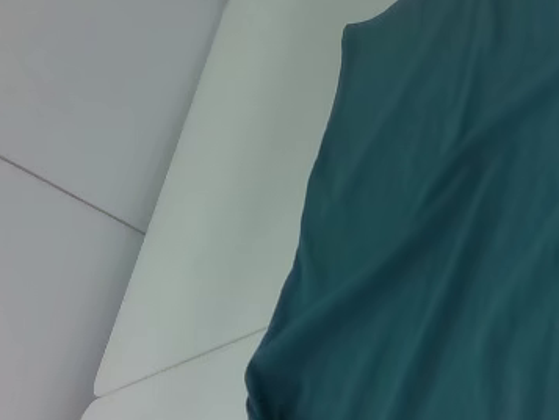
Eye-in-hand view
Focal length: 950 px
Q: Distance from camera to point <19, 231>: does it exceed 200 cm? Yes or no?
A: No.
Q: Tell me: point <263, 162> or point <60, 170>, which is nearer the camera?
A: point <263, 162>
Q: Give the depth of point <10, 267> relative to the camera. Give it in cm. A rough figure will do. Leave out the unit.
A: 101
